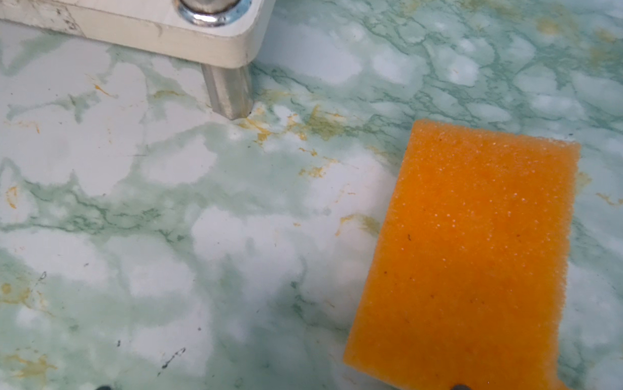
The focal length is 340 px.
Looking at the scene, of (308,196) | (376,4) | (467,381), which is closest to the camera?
(467,381)

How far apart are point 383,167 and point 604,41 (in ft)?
0.557

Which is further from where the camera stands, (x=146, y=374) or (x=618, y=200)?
(x=618, y=200)

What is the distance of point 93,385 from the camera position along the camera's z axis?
13.7cm

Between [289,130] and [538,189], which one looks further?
[289,130]

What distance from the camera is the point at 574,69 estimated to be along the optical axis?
0.739 feet

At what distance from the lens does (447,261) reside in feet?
0.483

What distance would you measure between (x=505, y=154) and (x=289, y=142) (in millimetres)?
103

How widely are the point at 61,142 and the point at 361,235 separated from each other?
170 mm

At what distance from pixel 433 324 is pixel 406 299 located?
0.50 inches

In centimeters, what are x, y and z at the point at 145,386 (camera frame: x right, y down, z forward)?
(-7.2, 7.8, 13.9)

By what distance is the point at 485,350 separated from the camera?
0.130 metres

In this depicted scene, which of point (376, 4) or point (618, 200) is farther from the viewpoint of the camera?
point (376, 4)

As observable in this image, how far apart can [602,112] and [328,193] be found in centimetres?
16.8

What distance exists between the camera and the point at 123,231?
163 millimetres

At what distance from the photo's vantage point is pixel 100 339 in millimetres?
144

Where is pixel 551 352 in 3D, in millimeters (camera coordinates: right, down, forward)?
(84, 53, 127)

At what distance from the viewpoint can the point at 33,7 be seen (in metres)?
0.132

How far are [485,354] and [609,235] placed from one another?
109mm

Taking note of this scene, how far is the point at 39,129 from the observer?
0.179 meters

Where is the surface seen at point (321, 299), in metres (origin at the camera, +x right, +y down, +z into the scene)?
(0.004, 0.046, 0.161)

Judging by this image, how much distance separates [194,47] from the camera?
135mm

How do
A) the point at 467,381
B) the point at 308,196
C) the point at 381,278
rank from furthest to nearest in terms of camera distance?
the point at 308,196 → the point at 381,278 → the point at 467,381
